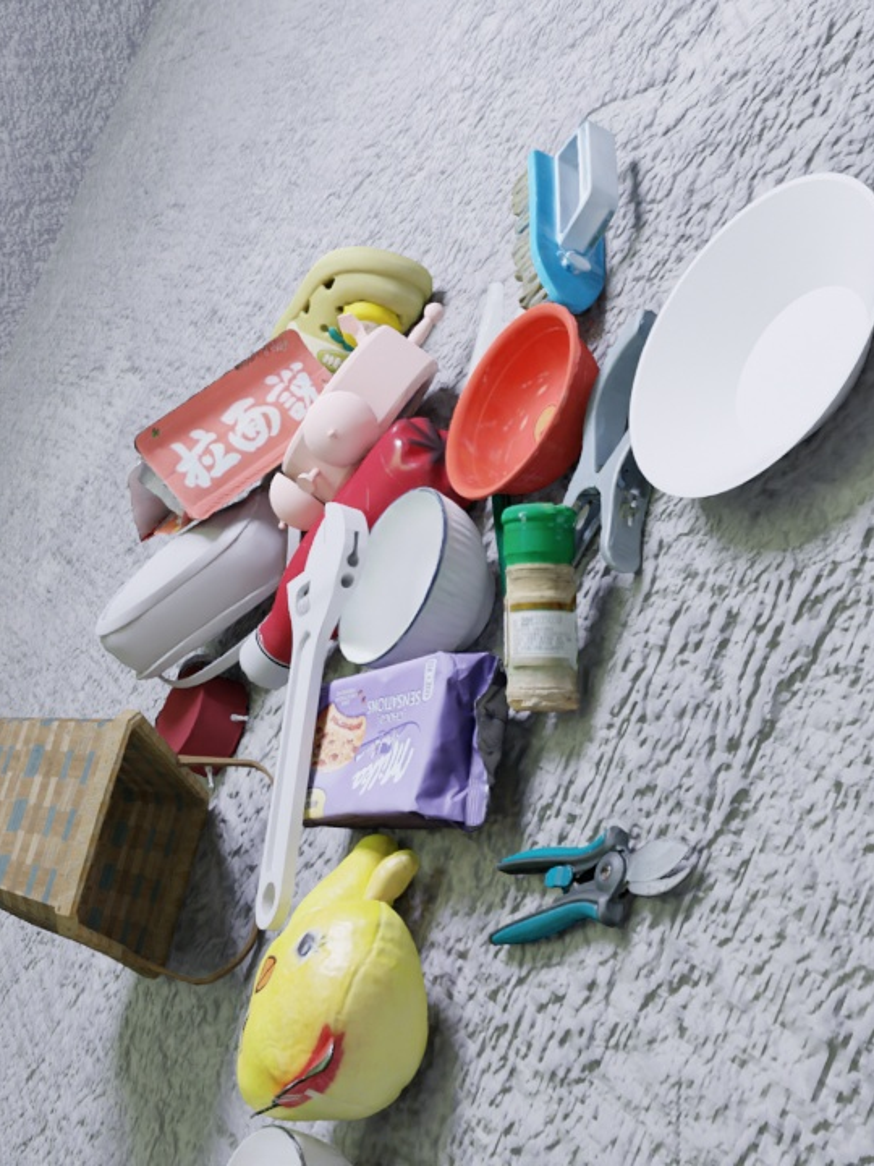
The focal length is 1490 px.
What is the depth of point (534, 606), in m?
0.78
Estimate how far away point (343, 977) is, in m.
0.78
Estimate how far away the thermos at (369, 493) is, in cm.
103.5
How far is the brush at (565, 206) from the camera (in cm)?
95.8
